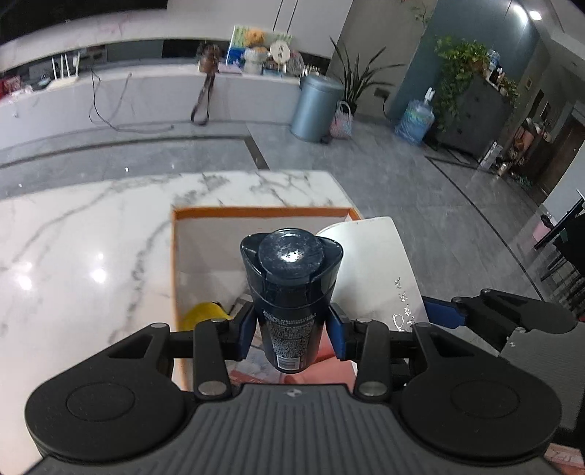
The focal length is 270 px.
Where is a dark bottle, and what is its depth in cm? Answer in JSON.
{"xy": [291, 266], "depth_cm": 9.9}
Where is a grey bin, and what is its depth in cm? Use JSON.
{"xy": [321, 93], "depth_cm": 135.8}
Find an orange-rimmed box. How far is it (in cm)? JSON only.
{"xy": [206, 259], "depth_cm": 31.0}
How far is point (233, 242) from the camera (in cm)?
30.1
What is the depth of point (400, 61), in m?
1.760
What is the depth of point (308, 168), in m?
1.369
